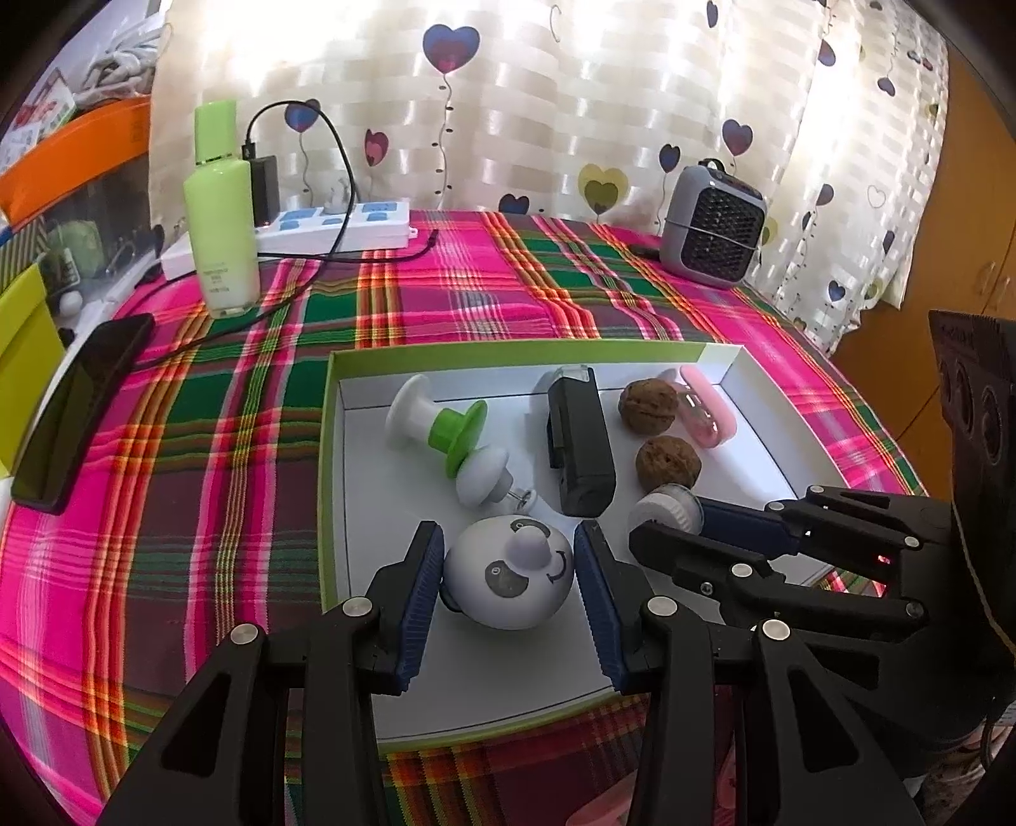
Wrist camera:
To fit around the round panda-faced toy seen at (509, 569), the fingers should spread four centimetres.
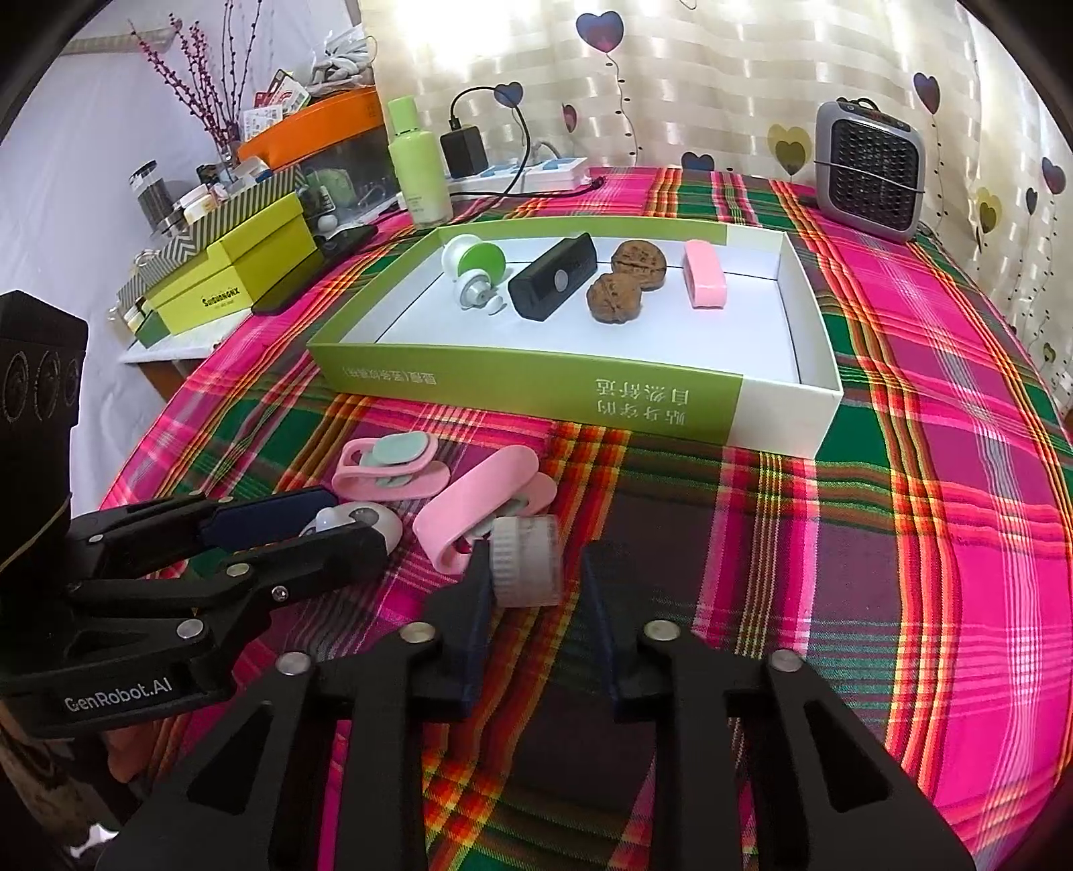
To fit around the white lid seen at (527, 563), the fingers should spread two centimetres.
